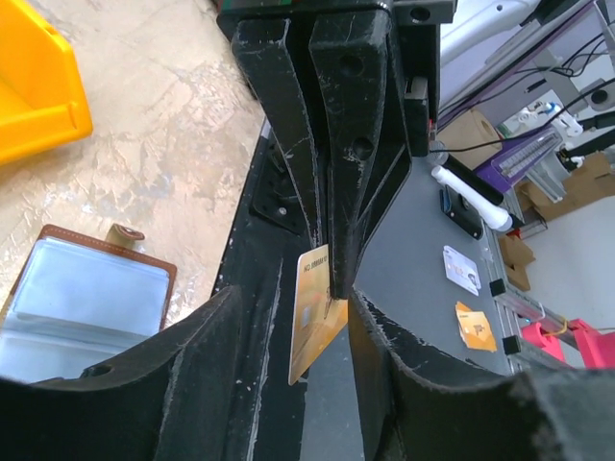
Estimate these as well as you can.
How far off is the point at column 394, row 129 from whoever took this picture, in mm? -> 162 mm
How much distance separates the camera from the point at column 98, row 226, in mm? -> 306 mm
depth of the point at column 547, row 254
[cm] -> 255.4 cm
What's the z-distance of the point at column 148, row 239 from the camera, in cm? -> 32.8 cm
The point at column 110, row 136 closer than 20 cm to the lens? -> No
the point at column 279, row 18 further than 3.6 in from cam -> Yes
